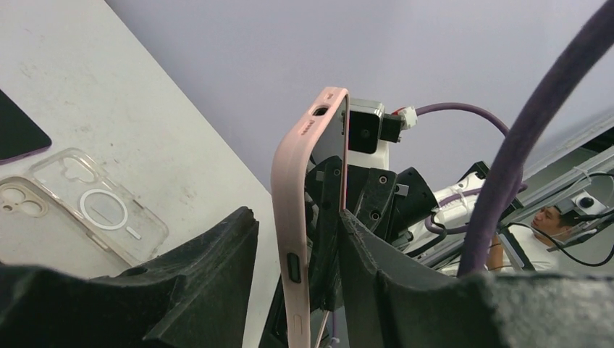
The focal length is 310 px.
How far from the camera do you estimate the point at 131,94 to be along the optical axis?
54.2 centimetres

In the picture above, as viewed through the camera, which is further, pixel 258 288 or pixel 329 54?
pixel 329 54

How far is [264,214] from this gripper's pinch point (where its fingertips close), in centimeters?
54.3

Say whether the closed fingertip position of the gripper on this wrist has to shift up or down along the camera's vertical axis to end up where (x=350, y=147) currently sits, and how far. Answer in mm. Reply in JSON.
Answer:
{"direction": "up", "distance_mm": 44}

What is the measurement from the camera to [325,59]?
723 millimetres

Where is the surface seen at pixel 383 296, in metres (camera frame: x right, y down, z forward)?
(0.013, 0.020, 0.054)

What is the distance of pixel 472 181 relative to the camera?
473 millimetres

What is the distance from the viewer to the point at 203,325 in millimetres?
76

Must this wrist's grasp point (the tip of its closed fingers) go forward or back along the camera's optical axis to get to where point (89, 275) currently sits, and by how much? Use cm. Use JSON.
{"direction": "forward", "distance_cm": 14.8}

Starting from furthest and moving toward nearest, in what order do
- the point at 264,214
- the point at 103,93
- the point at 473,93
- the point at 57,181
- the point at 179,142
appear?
the point at 473,93 → the point at 264,214 → the point at 179,142 → the point at 103,93 → the point at 57,181

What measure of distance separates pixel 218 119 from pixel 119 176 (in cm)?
39.6

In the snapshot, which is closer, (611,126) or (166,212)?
(166,212)

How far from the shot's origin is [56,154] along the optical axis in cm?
34.9

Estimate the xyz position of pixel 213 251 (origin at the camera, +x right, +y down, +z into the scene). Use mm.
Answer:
(-27, 21, 90)

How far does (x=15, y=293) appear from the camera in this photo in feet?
0.107

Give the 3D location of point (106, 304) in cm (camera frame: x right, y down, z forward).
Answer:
(-2.9, 1.8, 4.5)

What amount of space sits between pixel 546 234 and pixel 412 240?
0.500 meters

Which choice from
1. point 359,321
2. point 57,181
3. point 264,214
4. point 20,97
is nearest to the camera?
point 359,321

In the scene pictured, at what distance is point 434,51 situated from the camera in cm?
71.1

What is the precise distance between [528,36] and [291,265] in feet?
2.761

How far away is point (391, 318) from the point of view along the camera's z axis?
0.166 feet

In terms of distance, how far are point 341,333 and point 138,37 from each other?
30.66 inches

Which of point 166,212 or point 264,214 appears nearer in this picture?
point 166,212

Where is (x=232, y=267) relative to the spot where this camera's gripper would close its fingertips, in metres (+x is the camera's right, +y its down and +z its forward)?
(-0.019, 0.012, -0.048)

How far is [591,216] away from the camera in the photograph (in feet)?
1.988

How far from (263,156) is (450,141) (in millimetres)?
470

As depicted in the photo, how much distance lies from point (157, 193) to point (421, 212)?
35.3 cm
